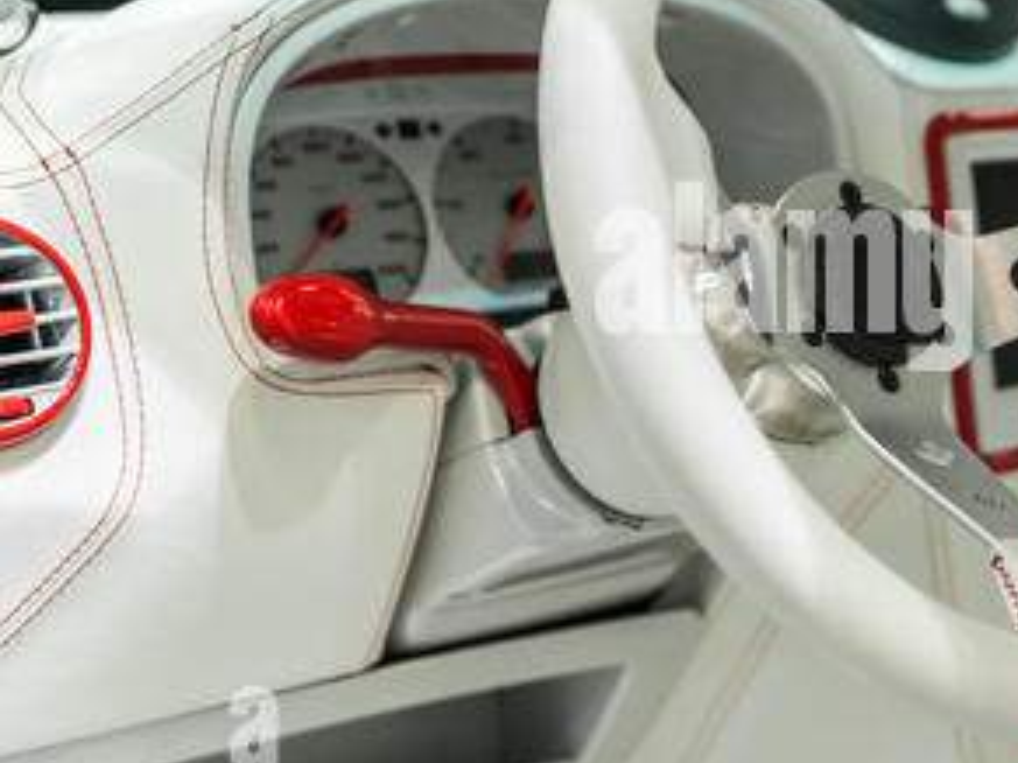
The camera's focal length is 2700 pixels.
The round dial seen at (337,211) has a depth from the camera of 129 centimeters.
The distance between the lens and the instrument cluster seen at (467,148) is 134 centimeters.
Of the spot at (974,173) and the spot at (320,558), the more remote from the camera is the spot at (974,173).
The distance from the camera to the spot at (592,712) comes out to 130 centimeters.
